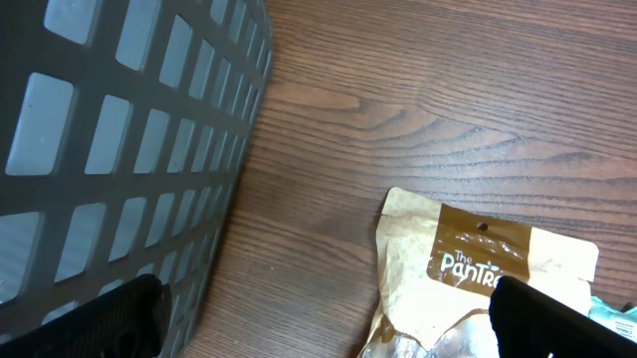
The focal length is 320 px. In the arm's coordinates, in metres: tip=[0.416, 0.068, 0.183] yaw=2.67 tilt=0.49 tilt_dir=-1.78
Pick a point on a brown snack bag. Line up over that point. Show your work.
Brown snack bag: at (450, 249)
Where the gripper would land: (348, 223)
Gap right in the image ≈ 0.078 m
Gap up in the image ≈ -0.014 m
Image right, in the arm's axes = (cos(yaw), sin(yaw)) = (cos(2.67), sin(2.67)) = (-0.891, 0.454)
Image up, in the arm's axes = (-sin(yaw), cos(yaw)) = (-0.454, -0.891)
Move = gap right × image right + gap up × image up = 0.078 × (-0.891, 0.454) + (-0.014) × (-0.454, -0.891) = (-0.063, 0.048) m
New position = tip + move = (0.416, 0.068) + (-0.063, 0.048) = (0.353, 0.116) m
Length of the move = √((-0.063)² + 0.048²) = 0.079 m
Lined up before the move (within 0.02 m)? 0.079 ≥ 0.02, so no
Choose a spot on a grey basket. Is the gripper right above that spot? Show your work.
Grey basket: at (135, 75)
Where the gripper would land: (348, 223)
Gap right in the image ≈ -0.065 m
Gap up in the image ≈ 0.070 m
Image right, in the arm's axes = (cos(yaw), sin(yaw)) = (cos(2.67), sin(2.67)) = (-0.891, 0.454)
Image up, in the arm's axes = (-sin(yaw), cos(yaw)) = (-0.454, -0.891)
Move = gap right × image right + gap up × image up = -0.065 × (-0.891, 0.454) + 0.070 × (-0.454, -0.891) = (0.026, -0.092) m
New position = tip + move = (0.416, 0.068) + (0.026, -0.092) = (0.442, -0.024) m
Length of the move = √(0.026² + (-0.092)²) = 0.096 m
Lined up (within 0.02 m)? 0.096 ≥ 0.02, so no
